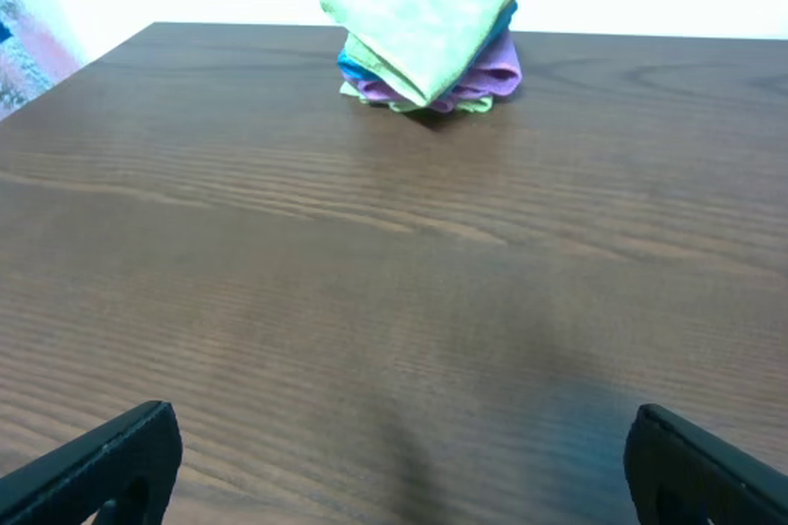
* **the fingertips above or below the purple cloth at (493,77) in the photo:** below
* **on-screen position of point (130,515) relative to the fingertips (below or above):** below
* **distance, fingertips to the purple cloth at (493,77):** 38 centimetres
